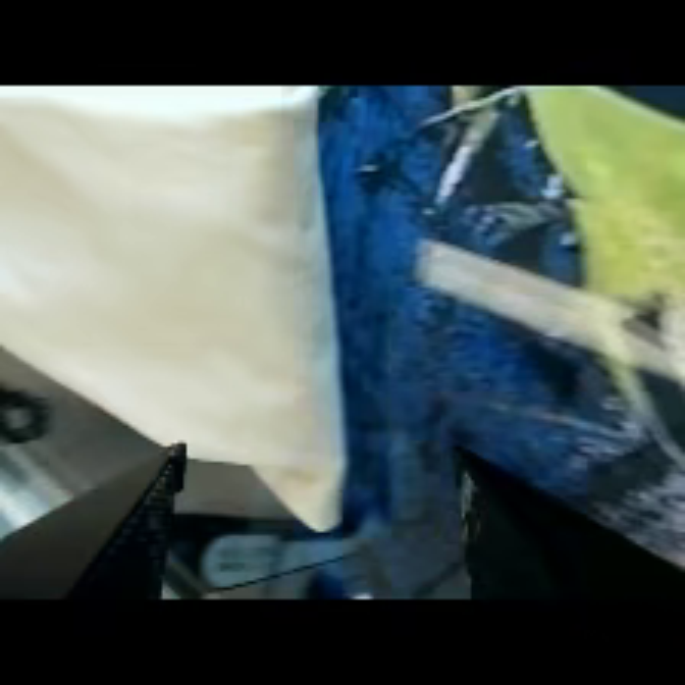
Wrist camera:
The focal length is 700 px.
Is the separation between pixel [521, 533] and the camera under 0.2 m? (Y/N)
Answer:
Y
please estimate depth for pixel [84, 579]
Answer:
0.114 m
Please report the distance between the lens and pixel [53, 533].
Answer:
0.117 m
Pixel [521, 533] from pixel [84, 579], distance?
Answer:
0.074 m
